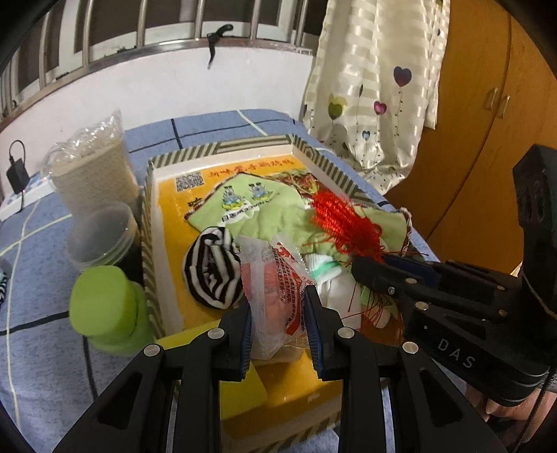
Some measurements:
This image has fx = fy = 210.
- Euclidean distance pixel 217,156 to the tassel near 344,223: 8 in
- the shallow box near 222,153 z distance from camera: 11 in
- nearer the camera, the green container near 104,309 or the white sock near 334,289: the green container
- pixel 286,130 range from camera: 16 in
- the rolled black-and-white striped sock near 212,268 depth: 6 in
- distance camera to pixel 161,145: 13 in
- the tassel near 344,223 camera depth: 6 in
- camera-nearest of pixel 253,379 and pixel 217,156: pixel 253,379
